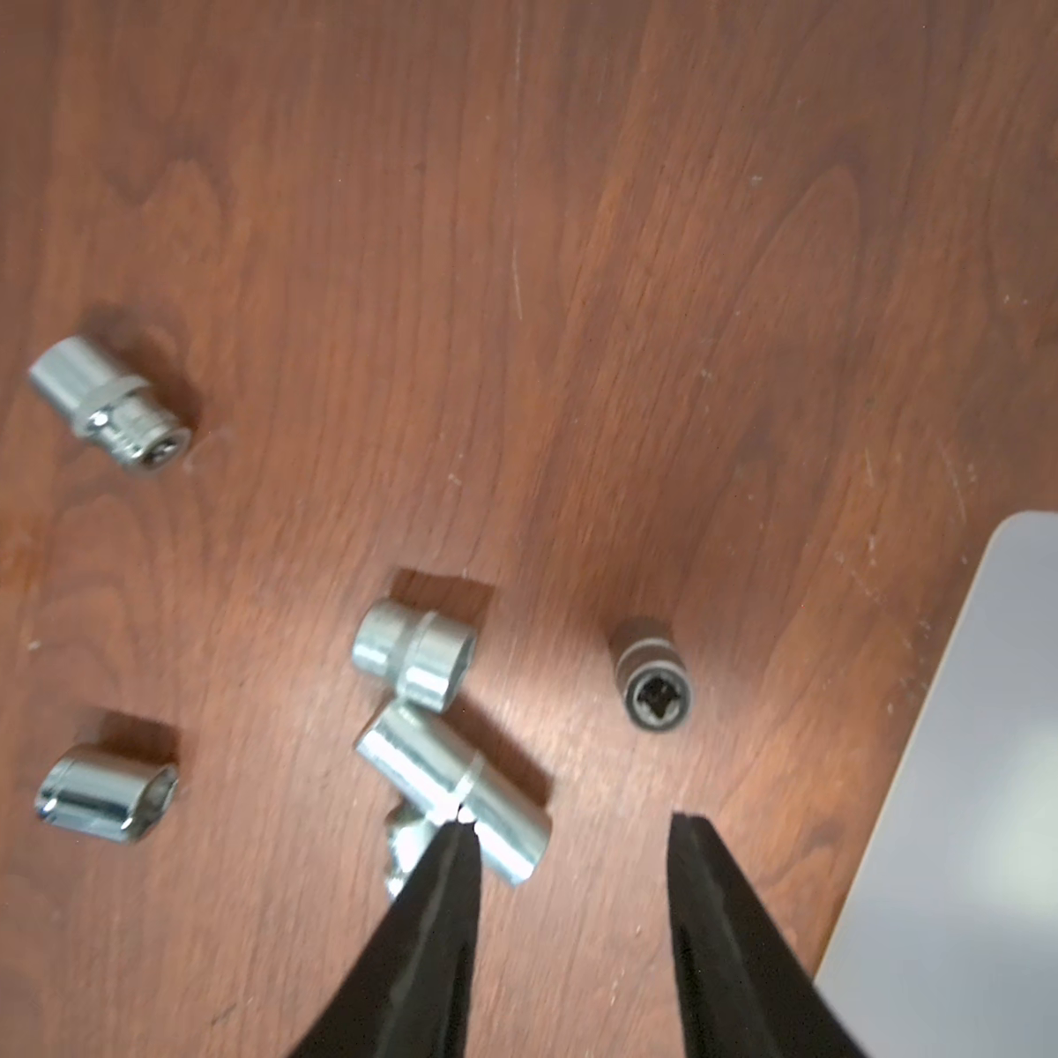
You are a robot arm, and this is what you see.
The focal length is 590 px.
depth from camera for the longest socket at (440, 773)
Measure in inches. Around 5in.
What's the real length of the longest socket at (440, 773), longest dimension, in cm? Maybe 5cm.
